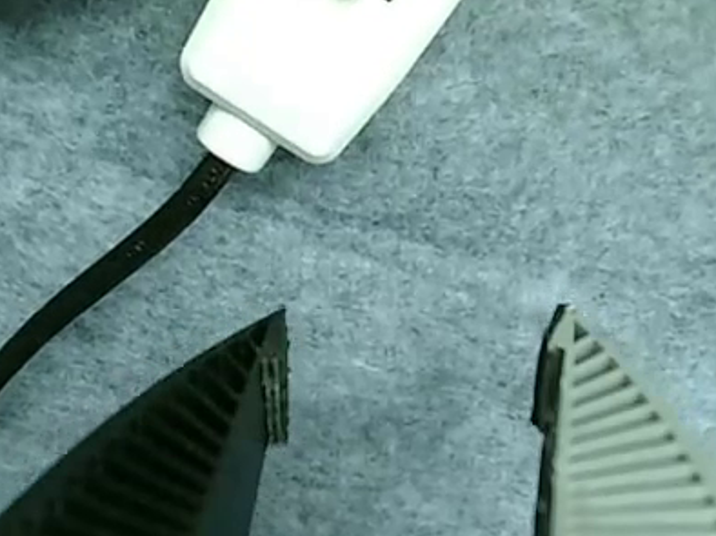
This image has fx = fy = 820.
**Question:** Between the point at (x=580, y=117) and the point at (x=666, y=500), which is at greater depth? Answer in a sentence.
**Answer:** The point at (x=580, y=117) is the more distant one.

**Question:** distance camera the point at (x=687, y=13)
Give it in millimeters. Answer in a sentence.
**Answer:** It's about 139 mm away.

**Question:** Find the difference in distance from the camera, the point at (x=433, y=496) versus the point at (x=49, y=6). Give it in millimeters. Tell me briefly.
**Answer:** 44 mm more distance.

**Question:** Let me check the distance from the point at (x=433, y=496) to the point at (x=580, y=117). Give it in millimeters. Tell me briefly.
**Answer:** About 87 mm apart.

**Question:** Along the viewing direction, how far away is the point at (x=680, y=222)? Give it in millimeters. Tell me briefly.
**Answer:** 154 mm from the camera.

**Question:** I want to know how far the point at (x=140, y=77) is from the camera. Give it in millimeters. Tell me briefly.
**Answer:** Roughly 143 mm from the viewpoint.

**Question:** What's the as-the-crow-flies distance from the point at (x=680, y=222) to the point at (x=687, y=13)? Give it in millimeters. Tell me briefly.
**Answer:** Straight line: 38 mm.

